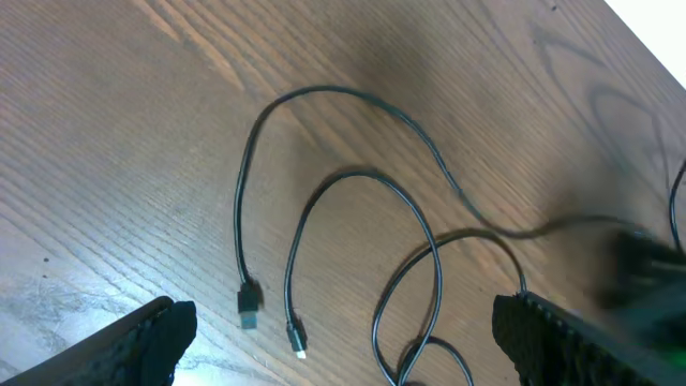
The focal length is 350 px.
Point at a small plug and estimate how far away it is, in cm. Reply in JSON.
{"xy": [249, 295], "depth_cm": 28.2}
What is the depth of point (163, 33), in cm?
27.1
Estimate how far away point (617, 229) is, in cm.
39.8
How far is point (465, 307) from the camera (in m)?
0.339
